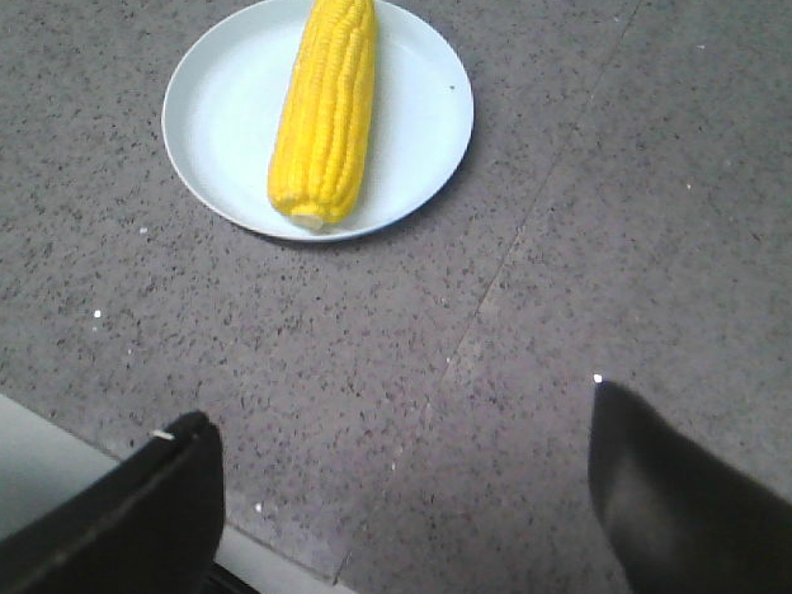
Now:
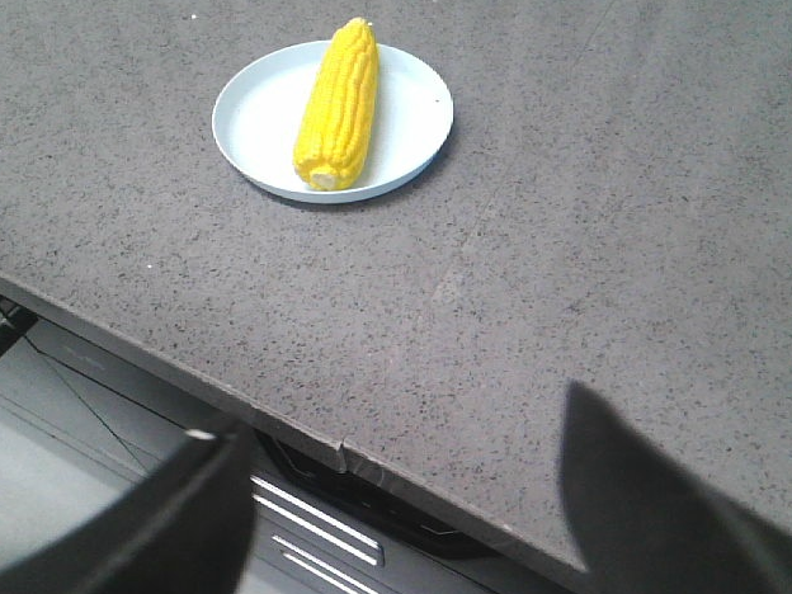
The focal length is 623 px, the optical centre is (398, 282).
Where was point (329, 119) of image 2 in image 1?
[315, 136]
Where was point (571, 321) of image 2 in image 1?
hidden
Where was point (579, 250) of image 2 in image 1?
[624, 311]
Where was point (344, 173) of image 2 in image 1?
[334, 212]
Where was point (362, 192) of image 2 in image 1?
[357, 232]
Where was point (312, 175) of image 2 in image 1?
[294, 215]
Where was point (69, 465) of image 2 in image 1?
hidden
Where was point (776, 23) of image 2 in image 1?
out of view
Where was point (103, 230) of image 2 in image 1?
[34, 274]
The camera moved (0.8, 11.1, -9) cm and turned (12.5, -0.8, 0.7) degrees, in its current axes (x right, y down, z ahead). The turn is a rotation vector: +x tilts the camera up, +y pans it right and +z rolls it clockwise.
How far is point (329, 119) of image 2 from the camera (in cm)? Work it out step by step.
In image 1: (315, 136)
Lens distortion: small
With the camera's turn undone = (315, 136) rotated by (-12.5, 0.8, -0.7) degrees = (325, 276)
Disparity in y = 276 - 119 = 157 px
Pixels from centre = 276 - 282 = -6 px
Depth = (focal length · move down - pixels from centre · move ahead) / disparity = (623 · 11.1 - (-6) · (-9)) / 157 = (6915.3 - 54) / 157 = 6861.3 / 157 = 43.7 cm
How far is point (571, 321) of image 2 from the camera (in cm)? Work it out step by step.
In image 1: hidden, so can't triangulate
Estimated depth ≈ 39.0 cm
